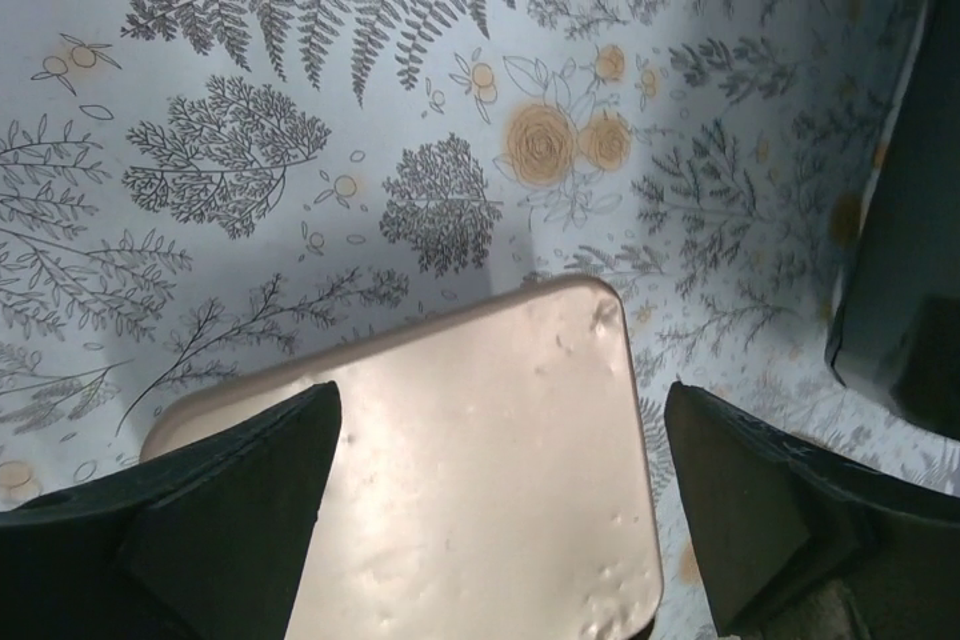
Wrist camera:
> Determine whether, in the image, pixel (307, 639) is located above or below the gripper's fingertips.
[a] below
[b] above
a
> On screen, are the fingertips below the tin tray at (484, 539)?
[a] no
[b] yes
a
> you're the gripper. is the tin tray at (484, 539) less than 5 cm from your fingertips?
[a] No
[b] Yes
a
